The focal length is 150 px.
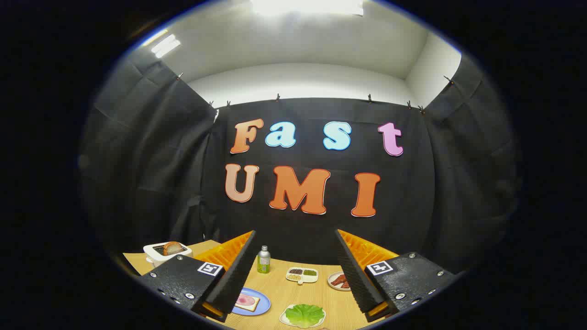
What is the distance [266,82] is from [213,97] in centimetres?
102.3

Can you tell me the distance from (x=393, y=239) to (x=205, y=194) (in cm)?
152.8

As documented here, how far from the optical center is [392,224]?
772 mm

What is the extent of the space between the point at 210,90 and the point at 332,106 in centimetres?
254.7

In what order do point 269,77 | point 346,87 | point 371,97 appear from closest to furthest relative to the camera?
1. point 371,97
2. point 346,87
3. point 269,77

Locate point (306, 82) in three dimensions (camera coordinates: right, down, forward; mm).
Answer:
(127, -1526, 1893)

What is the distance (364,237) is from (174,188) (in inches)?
56.90

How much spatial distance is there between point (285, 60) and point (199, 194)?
2.887 meters

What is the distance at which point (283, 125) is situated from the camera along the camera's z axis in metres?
1.121

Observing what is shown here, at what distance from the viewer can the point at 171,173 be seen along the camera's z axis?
2.894ft

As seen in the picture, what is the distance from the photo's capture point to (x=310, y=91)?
5.974 ft

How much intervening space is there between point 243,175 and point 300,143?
504mm

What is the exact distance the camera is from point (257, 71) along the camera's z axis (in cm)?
213.9

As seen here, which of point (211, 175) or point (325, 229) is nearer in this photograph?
point (325, 229)

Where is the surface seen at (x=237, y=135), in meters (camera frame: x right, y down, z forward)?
(-0.526, -0.354, 1.207)

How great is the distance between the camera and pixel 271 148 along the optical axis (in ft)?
3.559

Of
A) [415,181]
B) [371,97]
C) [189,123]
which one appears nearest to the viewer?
[415,181]

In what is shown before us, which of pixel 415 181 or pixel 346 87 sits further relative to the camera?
pixel 346 87

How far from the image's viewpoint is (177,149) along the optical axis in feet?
3.119

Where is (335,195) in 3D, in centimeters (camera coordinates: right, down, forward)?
(23.2, 17.7, 89.2)

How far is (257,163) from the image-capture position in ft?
3.538

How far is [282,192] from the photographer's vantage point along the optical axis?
964 mm

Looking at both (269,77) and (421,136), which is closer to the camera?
(421,136)
